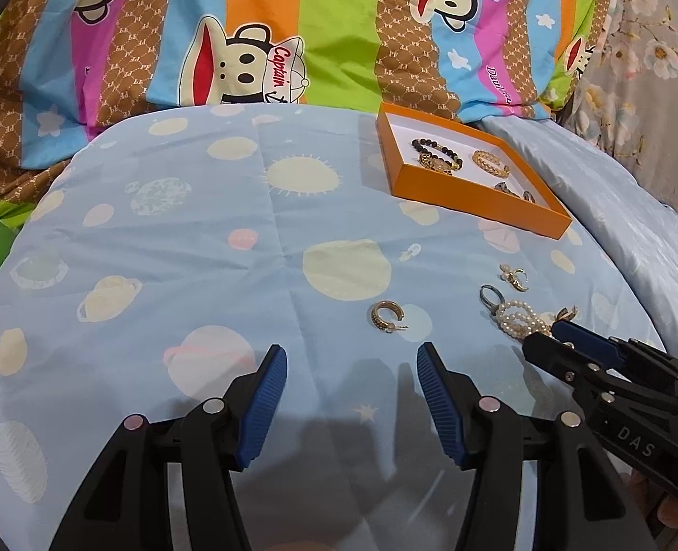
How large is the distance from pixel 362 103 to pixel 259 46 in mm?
204

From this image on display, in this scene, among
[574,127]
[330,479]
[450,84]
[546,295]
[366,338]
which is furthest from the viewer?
[574,127]

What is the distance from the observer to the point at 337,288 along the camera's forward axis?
0.533 feet

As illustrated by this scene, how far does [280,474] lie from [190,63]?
512 mm

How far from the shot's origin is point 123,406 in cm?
9.6

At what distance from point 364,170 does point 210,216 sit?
14.4cm

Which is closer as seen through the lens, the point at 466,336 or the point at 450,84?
the point at 466,336

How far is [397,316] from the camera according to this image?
15.7cm

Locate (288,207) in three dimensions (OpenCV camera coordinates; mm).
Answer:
(-36, -48, 201)

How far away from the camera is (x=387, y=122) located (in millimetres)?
288

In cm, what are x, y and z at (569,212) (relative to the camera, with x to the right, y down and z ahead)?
(34.1, -9.3, 32.5)

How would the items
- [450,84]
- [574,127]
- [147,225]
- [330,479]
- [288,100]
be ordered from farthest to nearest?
[574,127]
[450,84]
[288,100]
[147,225]
[330,479]

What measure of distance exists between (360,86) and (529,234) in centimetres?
38.4

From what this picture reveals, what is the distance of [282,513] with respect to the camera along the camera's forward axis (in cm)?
8.4

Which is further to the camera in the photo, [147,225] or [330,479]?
[147,225]

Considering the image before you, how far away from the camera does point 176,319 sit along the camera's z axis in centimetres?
13.1

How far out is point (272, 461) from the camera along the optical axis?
0.098 metres

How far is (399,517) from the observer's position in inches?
3.48

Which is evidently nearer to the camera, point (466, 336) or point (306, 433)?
point (306, 433)

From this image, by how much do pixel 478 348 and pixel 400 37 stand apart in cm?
55.5

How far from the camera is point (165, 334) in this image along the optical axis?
0.124 metres

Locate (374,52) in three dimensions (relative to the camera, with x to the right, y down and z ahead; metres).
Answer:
(0.059, -0.397, 0.407)
